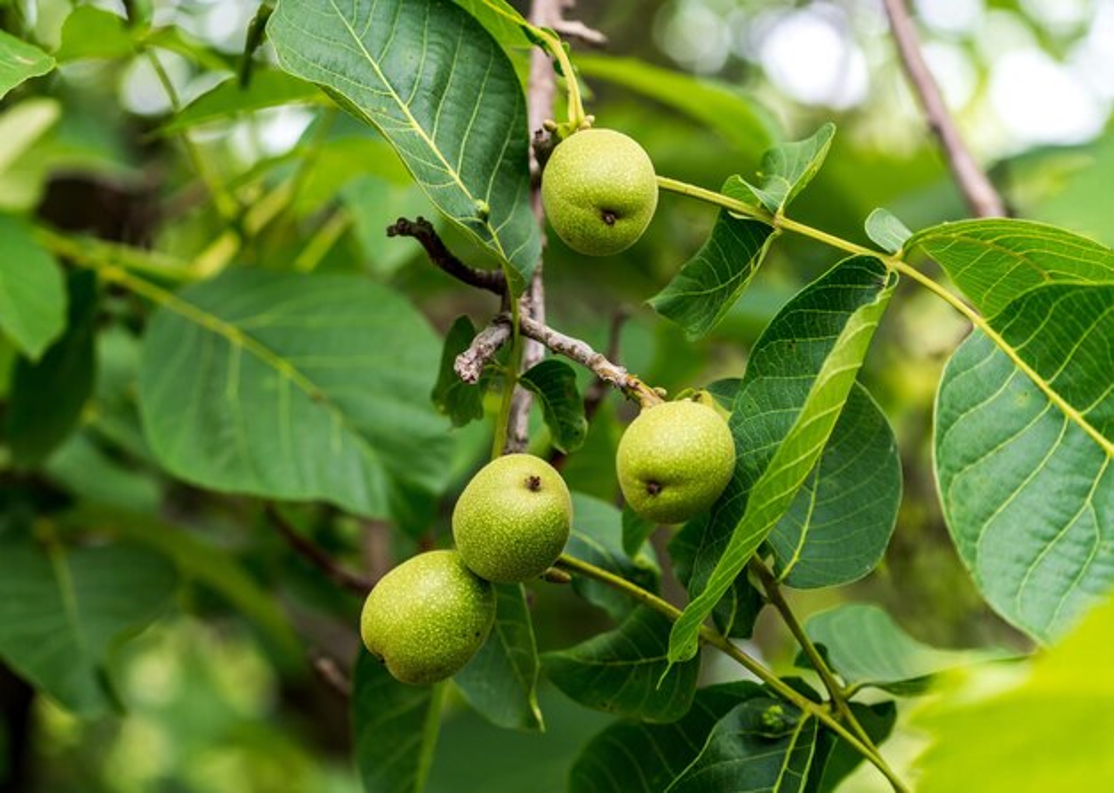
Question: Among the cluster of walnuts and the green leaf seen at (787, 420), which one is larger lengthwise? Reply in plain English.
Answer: Setting the cluster of walnuts against the green leaf seen at (787, 420), the bigger one is the cluster of walnuts.

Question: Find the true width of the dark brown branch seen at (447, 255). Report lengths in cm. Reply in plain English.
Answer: To grasp the dark brown branch seen at (447, 255), the gripper must open about 0.6 cm.

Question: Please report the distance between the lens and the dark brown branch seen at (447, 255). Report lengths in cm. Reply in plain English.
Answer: The photo places the dark brown branch seen at (447, 255) at a depth of 60.2 cm.

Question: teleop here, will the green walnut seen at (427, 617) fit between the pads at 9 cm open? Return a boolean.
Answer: true

